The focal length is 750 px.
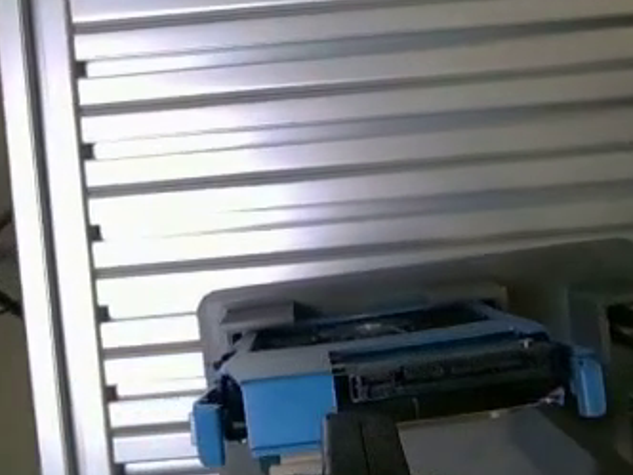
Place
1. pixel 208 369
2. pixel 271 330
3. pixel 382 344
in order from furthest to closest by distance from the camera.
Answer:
1. pixel 208 369
2. pixel 271 330
3. pixel 382 344

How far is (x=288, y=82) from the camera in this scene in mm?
367

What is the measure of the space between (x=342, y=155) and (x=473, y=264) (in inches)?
3.30

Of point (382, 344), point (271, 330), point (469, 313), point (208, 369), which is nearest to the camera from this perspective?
point (382, 344)

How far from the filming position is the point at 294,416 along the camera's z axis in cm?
21.0

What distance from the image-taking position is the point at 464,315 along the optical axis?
0.981 feet

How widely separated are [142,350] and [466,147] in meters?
0.189

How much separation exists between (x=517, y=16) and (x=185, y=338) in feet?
0.746

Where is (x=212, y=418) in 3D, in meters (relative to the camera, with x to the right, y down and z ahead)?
(-0.028, 0.050, 0.205)

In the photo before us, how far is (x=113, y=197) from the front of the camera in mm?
368

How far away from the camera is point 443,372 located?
218mm

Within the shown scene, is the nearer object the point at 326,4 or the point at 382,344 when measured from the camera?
the point at 382,344

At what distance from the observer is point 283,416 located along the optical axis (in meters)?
0.210

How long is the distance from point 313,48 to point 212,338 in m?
0.150

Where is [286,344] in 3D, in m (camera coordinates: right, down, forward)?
(-0.011, 0.041, 0.291)

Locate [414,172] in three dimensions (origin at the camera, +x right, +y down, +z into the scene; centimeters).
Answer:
(4.8, -3.2, 37.1)

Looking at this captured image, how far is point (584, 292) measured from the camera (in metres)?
0.354

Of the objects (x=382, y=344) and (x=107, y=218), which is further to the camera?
(x=107, y=218)

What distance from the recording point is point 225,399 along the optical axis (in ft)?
0.724

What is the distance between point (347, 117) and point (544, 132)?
97mm

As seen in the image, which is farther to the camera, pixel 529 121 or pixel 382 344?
pixel 529 121

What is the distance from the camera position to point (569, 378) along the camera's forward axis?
21.6 cm

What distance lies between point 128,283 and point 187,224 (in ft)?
0.136
